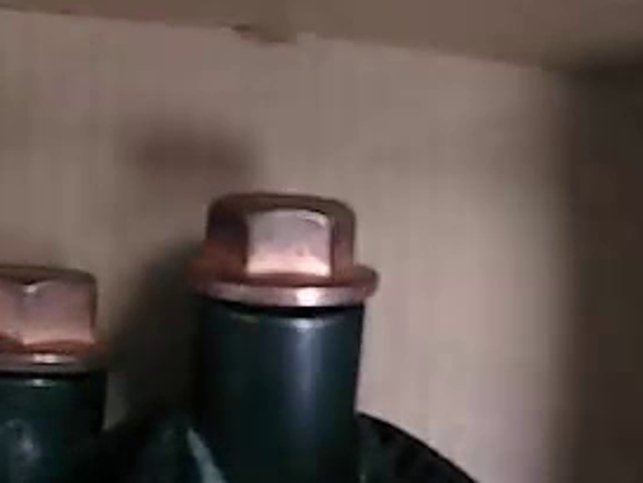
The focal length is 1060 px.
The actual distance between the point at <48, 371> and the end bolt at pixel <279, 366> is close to 23 millimeters.
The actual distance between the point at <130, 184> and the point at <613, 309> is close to 58 millimeters.
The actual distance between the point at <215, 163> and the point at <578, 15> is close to 43 millimeters.
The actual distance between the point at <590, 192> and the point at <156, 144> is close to 51 millimeters.
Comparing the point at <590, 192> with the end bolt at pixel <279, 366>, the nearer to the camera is the end bolt at pixel <279, 366>.
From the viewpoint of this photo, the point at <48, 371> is 104 millimeters away.
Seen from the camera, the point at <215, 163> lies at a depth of 121 millimeters.
